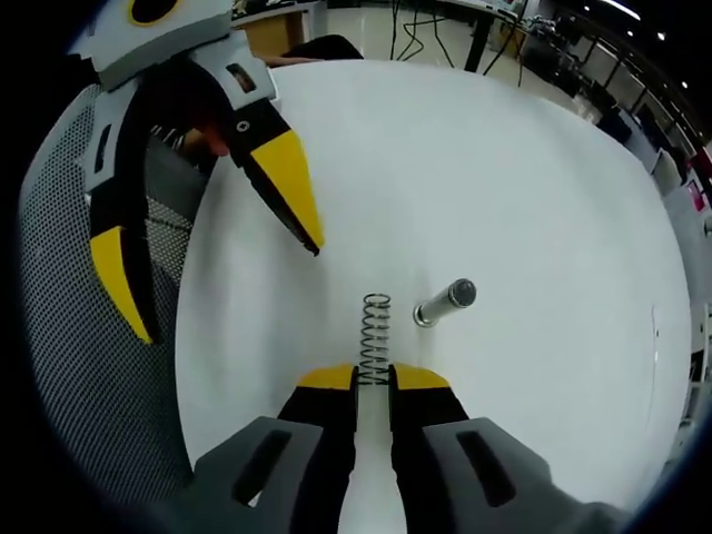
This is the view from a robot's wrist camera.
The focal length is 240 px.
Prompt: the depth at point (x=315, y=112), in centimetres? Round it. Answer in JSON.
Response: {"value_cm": 21}

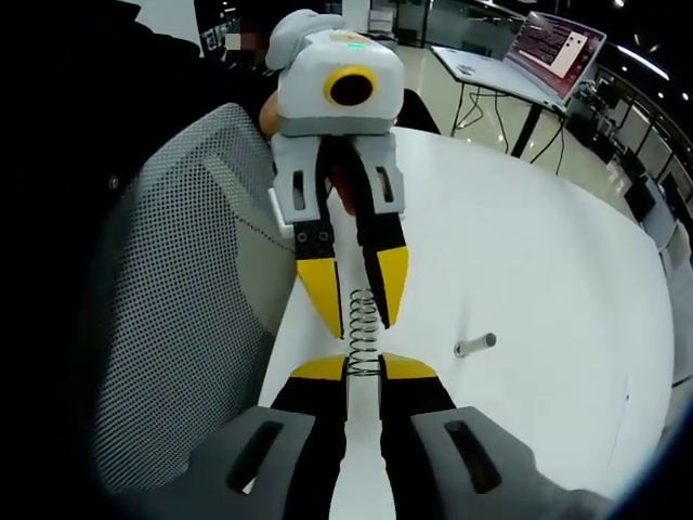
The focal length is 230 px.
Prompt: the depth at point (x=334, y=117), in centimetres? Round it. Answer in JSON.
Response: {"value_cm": 12}

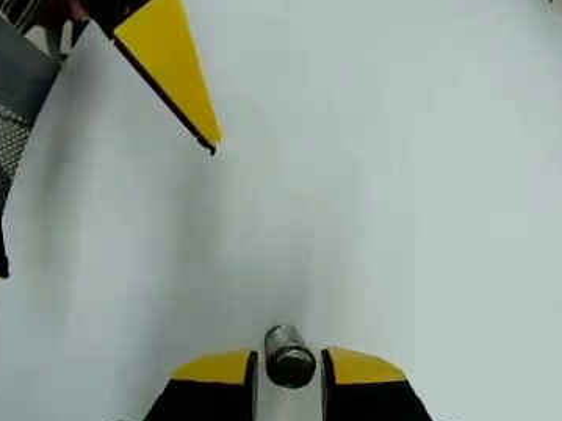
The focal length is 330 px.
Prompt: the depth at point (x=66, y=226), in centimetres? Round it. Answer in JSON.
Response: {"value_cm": 15}

